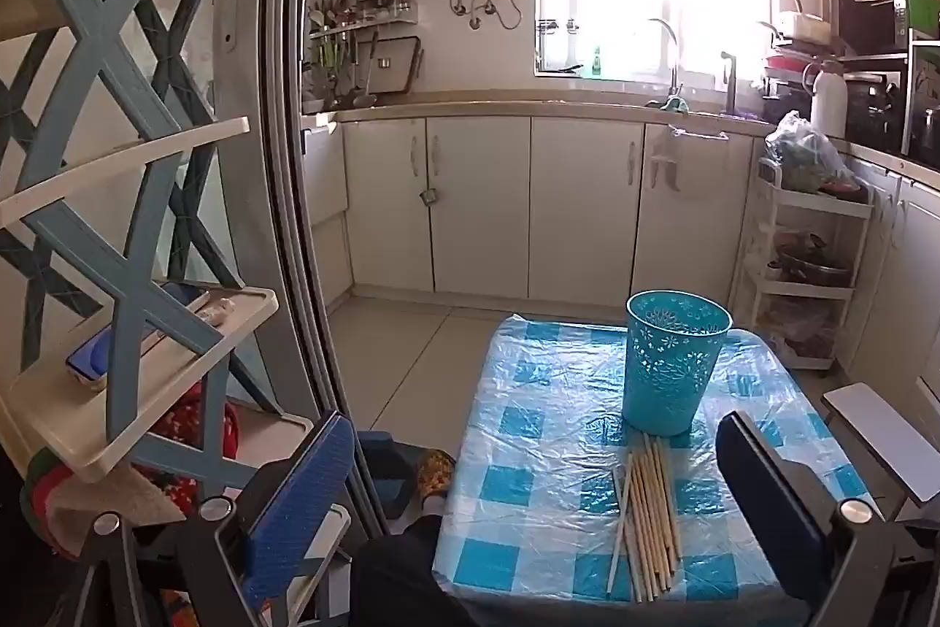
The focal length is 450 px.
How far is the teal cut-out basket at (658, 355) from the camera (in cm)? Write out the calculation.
Actual size ≈ 10.9 cm
Edges: (625, 362), (714, 365)
Size in pixels = sqrt((714 - 625)^2 + (365 - 362)^2) = 89 px
Distance from the camera = focal length * actual size / size in pixels = 450 * 10.9 / 89 = 55.1 cm
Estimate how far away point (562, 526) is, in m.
0.423
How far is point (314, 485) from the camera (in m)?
0.087
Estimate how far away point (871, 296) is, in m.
1.088
